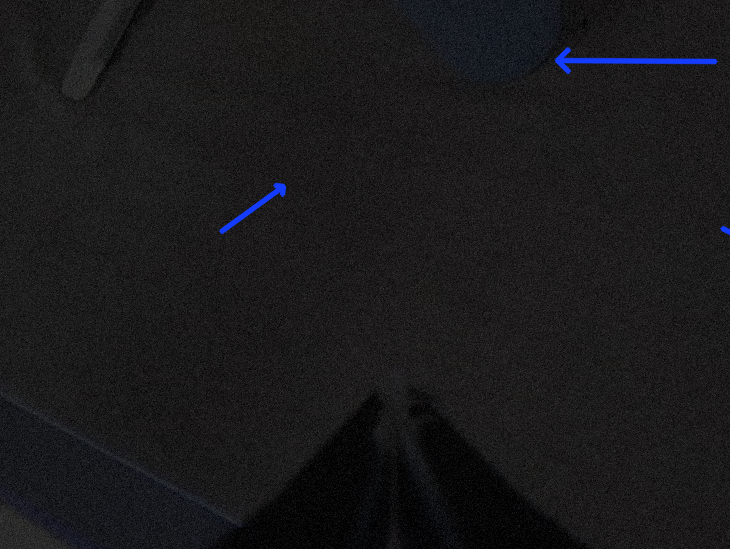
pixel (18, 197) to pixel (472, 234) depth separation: 4 in
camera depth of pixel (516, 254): 14 in
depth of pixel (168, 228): 17 in
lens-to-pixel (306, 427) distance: 15 in
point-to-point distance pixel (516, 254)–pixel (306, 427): 4 in
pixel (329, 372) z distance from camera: 15 in
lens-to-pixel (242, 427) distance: 15 in
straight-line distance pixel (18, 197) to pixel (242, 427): 8 in
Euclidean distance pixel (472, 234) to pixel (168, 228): 6 in
